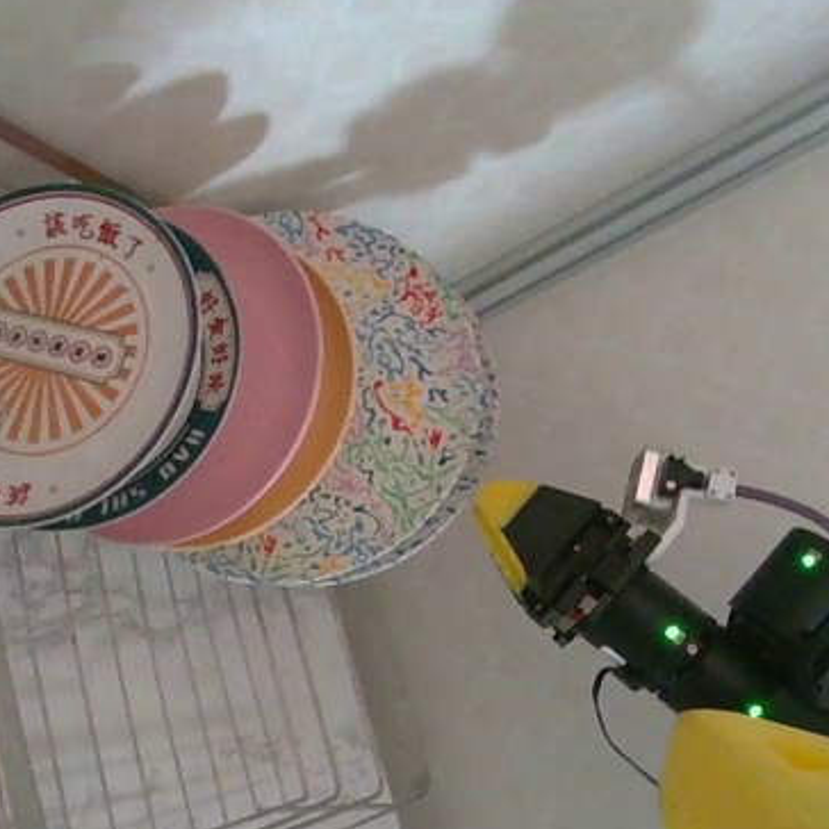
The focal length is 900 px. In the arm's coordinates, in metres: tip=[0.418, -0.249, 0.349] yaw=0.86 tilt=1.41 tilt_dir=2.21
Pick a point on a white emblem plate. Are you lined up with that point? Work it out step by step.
White emblem plate: at (46, 345)
Where the gripper would land if lowered straight down: left of the image
Error right in the image ~ 0.062 m
Error up in the image ~ 0.314 m
Image right, in the arm's axes = (cos(yaw), sin(yaw)) = (cos(0.86), sin(0.86)) = (0.652, 0.758)
Image up, in the arm's axes = (-sin(yaw), cos(yaw)) = (-0.758, 0.652)
Move = error right * image right + error up * image up = 0.062 * (0.652, 0.758) + 0.314 * (-0.758, 0.652) = (-0.198, 0.252) m
New position = tip + move = (0.418, -0.249) + (-0.198, 0.252) = (0.220, 0.003) m
Length of the move = sqrt((-0.198)**2 + 0.252**2) = 0.320 m
Lined up (within 0.02 m)? 0.320 >= 0.02, so no
